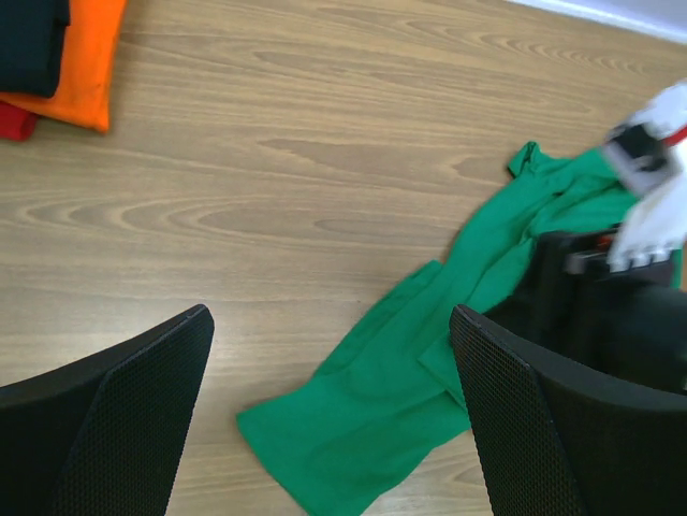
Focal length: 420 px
[request] Swinging the camera left or right: which one points it more away from the orange shirt at pixel x=79, y=102?
[reply] right
[request] If this photo were printed on thin paper and viewed from the printed side, on which side would the orange shirt at pixel x=79, y=102 be: right or left?
[reply] left
